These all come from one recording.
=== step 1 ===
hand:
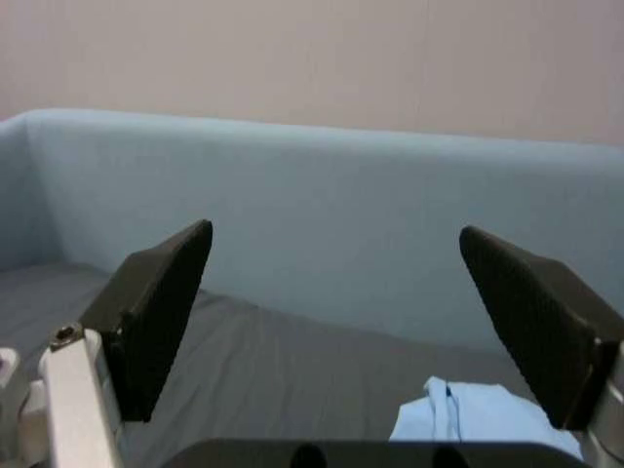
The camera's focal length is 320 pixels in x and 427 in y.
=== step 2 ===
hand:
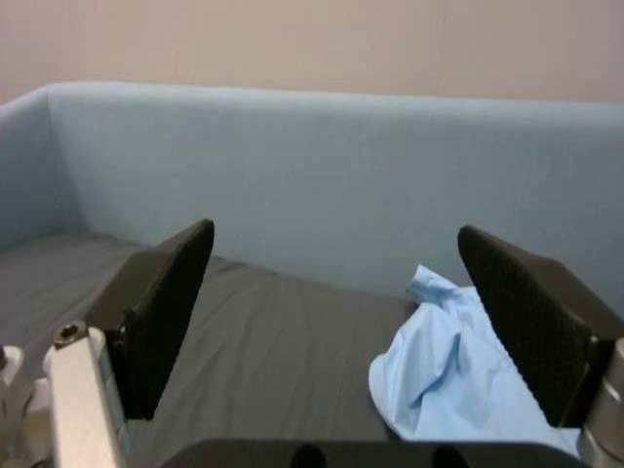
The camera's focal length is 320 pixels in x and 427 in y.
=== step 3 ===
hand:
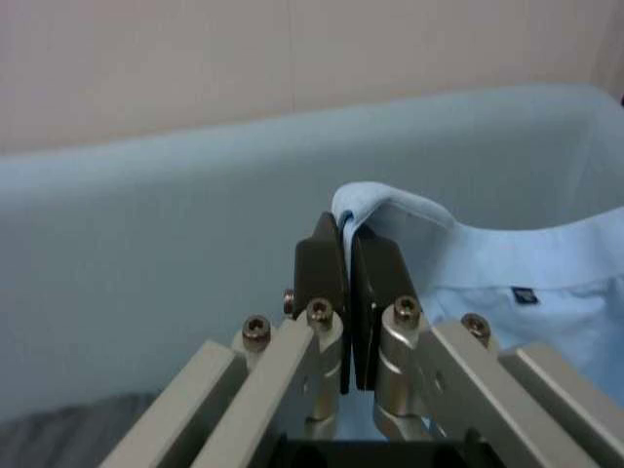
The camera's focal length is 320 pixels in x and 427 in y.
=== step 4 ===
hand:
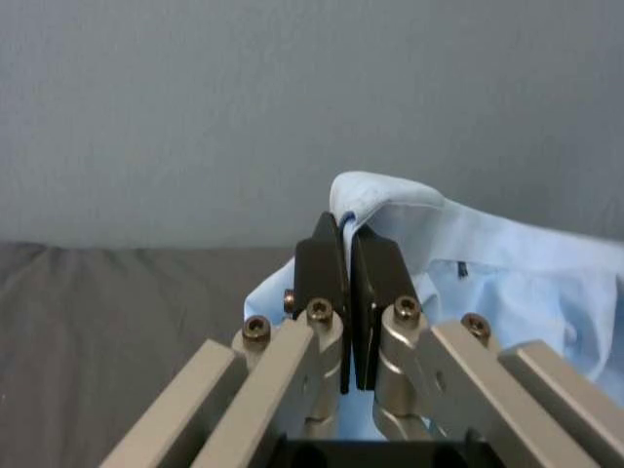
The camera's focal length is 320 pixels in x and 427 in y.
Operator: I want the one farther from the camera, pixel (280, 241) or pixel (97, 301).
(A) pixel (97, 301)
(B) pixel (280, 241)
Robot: B
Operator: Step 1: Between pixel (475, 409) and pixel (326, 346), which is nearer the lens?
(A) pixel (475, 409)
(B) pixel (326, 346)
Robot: A
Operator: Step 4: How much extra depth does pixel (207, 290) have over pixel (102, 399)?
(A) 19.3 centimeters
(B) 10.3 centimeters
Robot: B
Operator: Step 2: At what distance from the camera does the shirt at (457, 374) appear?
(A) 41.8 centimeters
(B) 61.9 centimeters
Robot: A
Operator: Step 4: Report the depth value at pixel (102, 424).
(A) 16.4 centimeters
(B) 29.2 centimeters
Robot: B
